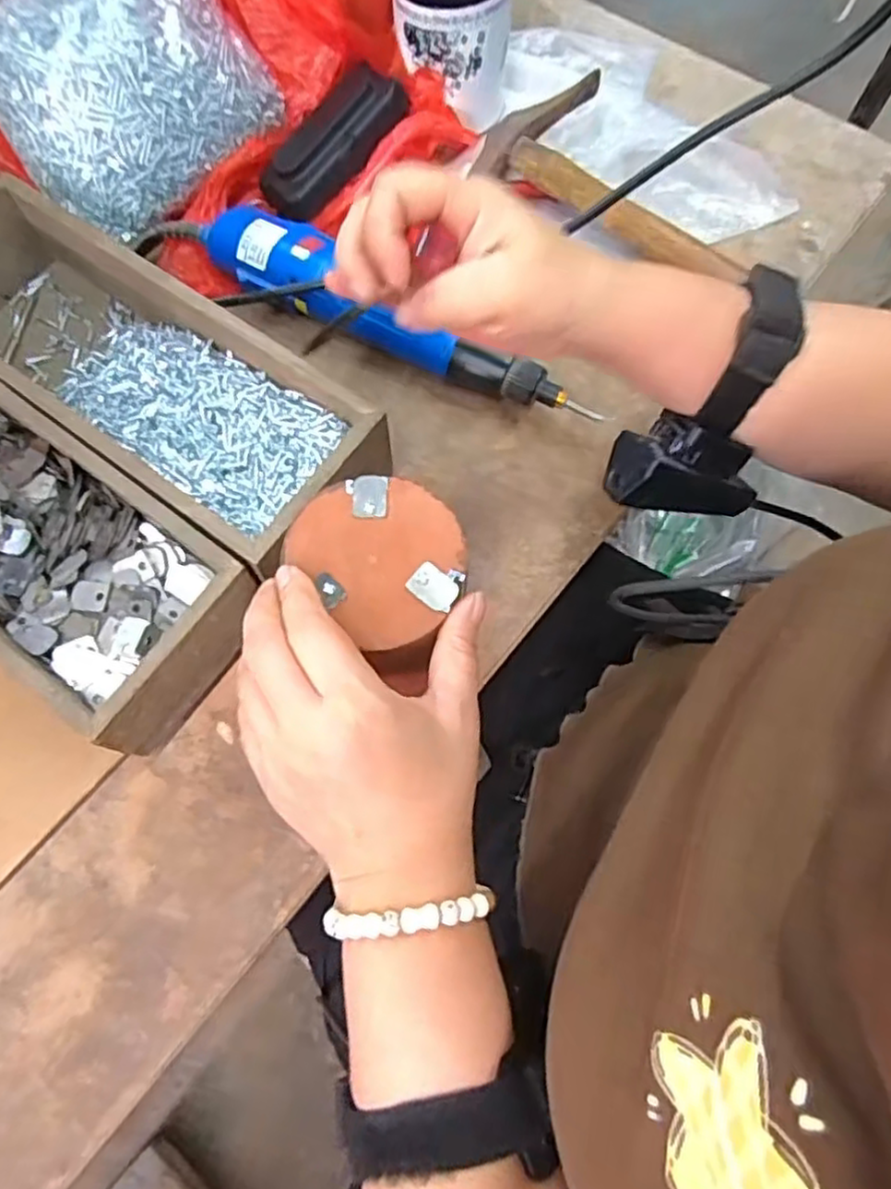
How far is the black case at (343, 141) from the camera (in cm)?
47.0
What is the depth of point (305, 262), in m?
0.42
